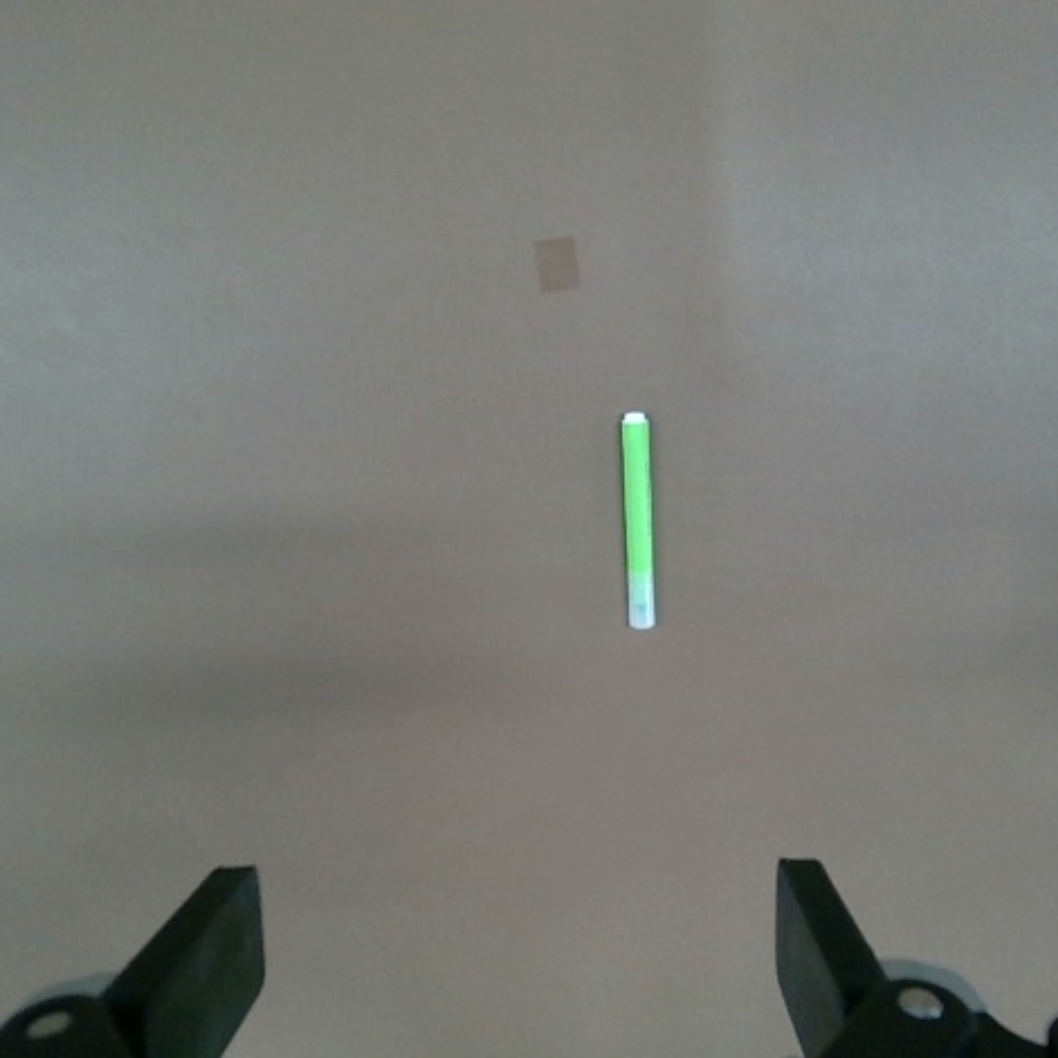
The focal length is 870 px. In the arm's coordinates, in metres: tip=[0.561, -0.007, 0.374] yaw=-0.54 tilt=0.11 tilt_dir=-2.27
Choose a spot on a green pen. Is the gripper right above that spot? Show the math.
Green pen: at (634, 517)
Going straight down, the gripper lands at: (571, 528)
Error right in the image ≈ 0.039 m
Error up in the image ≈ 0.006 m
Image right, in the arm's axes = (cos(yaw), sin(yaw)) = (cos(-0.54), sin(-0.54)) = (0.858, -0.514)
Image up, in the arm's axes = (-sin(yaw), cos(yaw)) = (0.514, 0.858)
Move = error right × image right + error up × image up = 0.039 × (0.858, -0.514) + 0.006 × (0.514, 0.858) = (0.037, -0.015) m
Goal = tip + move = (0.561, -0.007) + (0.037, -0.015) = (0.598, -0.022) m
Distance to move = √(0.037² + (-0.015)²) = 0.040 m
Lined up (within 0.02 m)? 0.040 ≥ 0.02, so no
